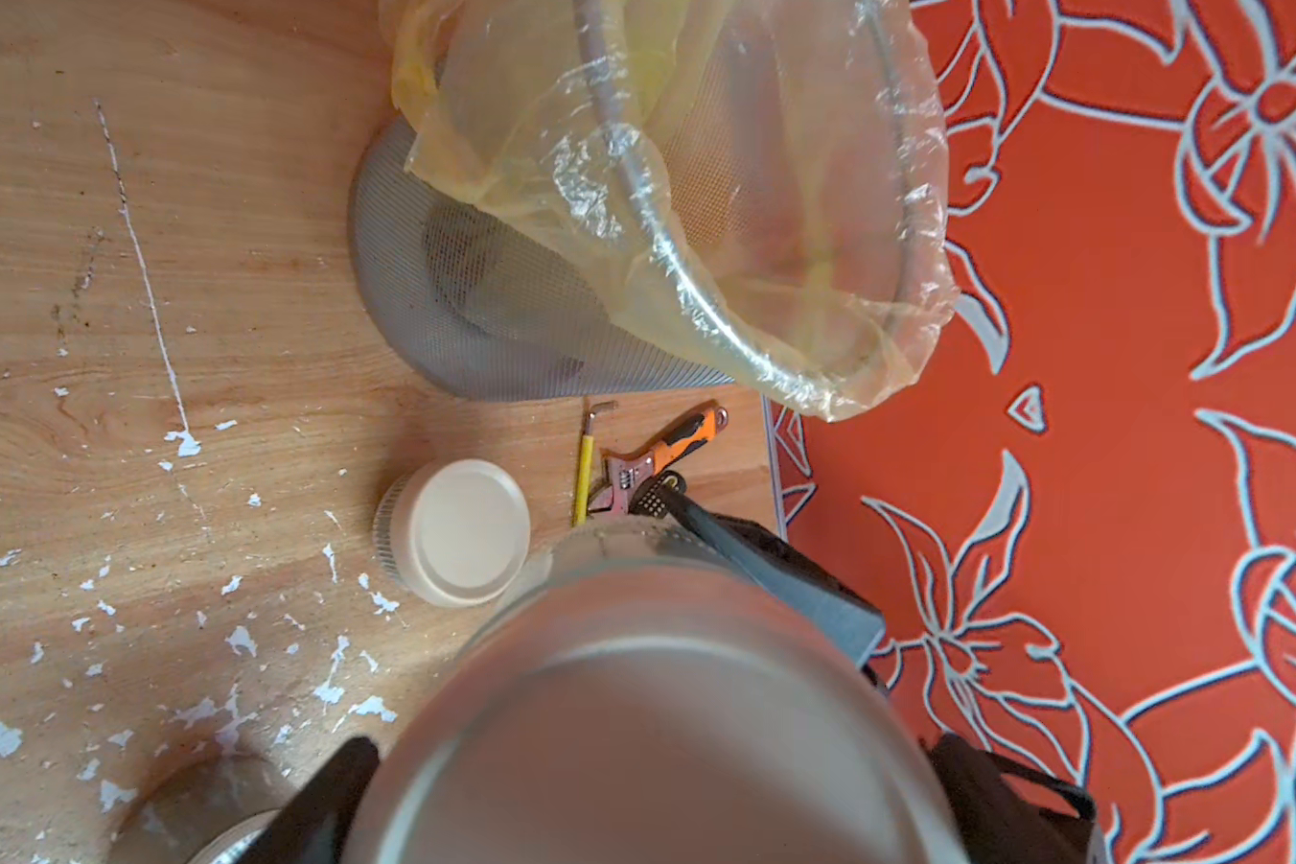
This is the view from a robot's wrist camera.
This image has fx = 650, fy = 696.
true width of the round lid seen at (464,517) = 0.083 m
